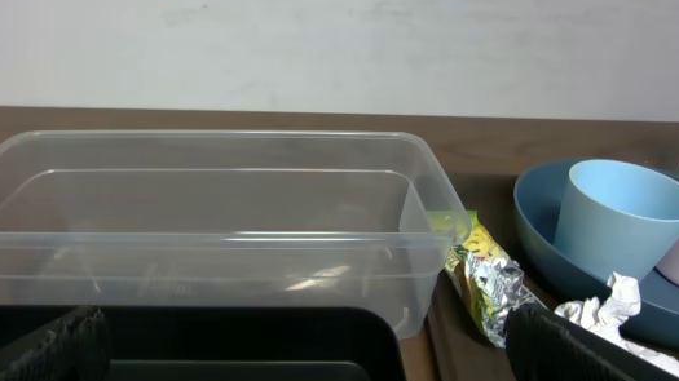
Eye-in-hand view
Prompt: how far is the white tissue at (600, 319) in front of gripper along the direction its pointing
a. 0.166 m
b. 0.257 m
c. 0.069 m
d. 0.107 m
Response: d.

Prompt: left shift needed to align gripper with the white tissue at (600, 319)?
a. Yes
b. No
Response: b.

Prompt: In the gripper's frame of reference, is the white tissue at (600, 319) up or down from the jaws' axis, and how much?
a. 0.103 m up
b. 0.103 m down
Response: b.

